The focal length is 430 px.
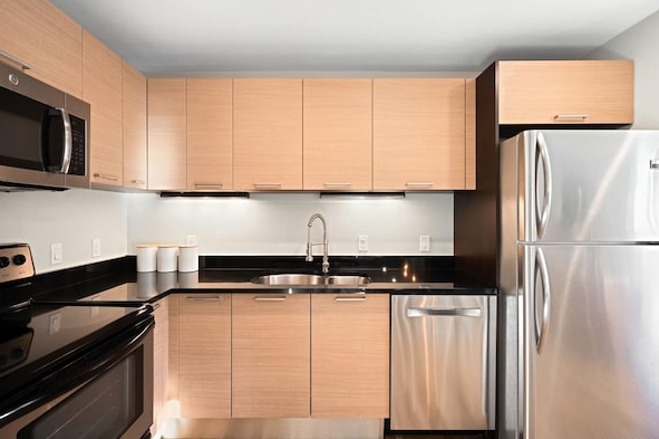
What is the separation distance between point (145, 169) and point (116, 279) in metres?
0.70

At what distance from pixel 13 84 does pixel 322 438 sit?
227cm

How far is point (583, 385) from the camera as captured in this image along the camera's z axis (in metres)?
2.16

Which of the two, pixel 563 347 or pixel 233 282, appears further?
pixel 233 282

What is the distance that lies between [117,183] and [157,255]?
677mm

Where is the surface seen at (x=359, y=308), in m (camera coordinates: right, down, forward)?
(0.17, 0.50, 2.43)

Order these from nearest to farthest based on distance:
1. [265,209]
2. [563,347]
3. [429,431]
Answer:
[563,347] < [429,431] < [265,209]

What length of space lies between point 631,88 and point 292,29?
6.18 ft

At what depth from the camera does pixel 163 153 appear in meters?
2.70

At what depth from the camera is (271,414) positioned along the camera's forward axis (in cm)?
245

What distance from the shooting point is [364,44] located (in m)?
2.53

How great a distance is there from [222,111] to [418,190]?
4.37 ft

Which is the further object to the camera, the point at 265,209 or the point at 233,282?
the point at 265,209

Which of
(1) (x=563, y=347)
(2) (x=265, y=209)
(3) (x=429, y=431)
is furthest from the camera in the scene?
(2) (x=265, y=209)

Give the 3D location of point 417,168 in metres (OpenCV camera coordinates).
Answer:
(0.55, -0.32, 2.70)

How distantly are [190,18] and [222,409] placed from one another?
213 centimetres

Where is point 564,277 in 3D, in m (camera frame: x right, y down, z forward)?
(1.15, 0.28, 2.13)

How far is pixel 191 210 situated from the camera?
3.05 meters

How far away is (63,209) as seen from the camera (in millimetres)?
2295

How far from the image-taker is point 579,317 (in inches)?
84.1

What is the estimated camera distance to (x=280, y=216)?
10.1ft

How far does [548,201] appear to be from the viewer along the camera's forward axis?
2.12 meters

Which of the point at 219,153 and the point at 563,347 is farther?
the point at 219,153
